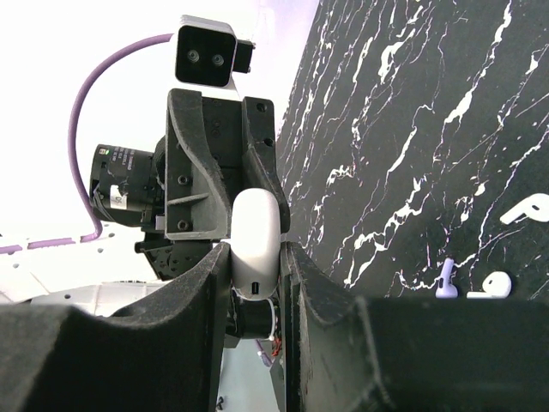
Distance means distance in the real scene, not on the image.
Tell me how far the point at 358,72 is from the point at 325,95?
0.273 feet

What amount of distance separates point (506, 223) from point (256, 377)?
0.531 meters

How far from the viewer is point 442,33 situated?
285 mm

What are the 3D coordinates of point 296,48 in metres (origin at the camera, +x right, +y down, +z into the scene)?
(0.038, -0.290, 0.607)

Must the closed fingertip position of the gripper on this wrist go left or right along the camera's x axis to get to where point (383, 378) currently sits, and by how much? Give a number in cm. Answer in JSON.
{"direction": "right", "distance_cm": 1.8}

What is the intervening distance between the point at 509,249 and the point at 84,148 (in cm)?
65.6

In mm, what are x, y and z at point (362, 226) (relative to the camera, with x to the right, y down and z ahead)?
(94, 18, 363)

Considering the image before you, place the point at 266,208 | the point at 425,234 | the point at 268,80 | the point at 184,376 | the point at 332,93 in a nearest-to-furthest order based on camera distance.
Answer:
the point at 184,376
the point at 266,208
the point at 425,234
the point at 332,93
the point at 268,80

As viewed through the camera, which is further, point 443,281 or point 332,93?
point 332,93

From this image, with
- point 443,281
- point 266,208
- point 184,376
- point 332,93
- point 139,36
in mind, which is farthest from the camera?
point 139,36

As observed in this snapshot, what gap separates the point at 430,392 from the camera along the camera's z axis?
0.095 ft

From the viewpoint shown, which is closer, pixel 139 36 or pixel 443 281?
pixel 443 281

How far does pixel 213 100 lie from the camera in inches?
9.52

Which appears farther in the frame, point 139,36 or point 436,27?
point 139,36

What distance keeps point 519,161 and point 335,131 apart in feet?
0.825

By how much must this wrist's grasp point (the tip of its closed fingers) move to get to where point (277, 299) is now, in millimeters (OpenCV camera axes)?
(12, 128, 396)

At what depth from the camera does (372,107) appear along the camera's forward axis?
0.369 metres

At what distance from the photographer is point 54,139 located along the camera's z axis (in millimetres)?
600

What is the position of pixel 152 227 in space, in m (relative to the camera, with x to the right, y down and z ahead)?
(-0.111, 0.017, 0.305)

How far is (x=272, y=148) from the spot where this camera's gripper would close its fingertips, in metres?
0.095

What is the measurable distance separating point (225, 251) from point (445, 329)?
10.0cm

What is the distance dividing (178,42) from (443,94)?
0.694 ft

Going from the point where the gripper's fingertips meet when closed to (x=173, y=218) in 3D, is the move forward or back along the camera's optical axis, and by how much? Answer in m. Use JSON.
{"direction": "forward", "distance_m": 0.064}

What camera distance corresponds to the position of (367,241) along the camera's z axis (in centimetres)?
35.0

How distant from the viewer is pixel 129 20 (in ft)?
1.733

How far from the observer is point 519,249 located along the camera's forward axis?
0.675 ft

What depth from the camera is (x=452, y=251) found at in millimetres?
251
